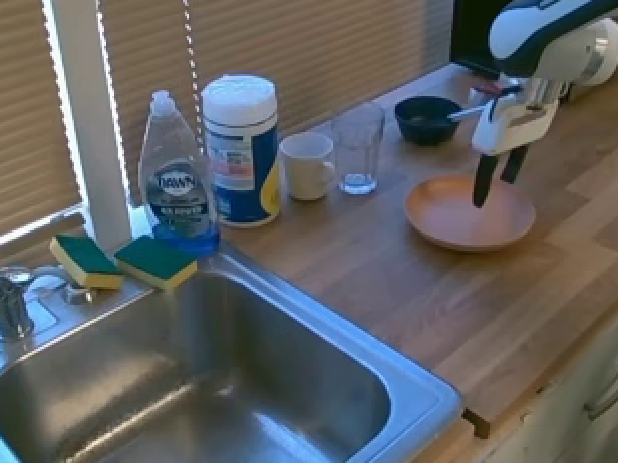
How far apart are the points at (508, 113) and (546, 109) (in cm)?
14.7
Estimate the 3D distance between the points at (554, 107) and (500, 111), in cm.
17.3
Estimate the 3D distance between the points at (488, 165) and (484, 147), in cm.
5.5
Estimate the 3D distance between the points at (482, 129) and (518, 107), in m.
0.065
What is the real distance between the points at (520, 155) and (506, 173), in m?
0.039
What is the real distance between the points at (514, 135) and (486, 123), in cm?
7.3
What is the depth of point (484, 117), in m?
1.128
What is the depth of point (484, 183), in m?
1.194
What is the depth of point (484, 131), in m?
1.128
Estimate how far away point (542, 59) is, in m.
1.007
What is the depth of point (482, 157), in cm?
118.0
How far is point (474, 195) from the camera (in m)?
1.214
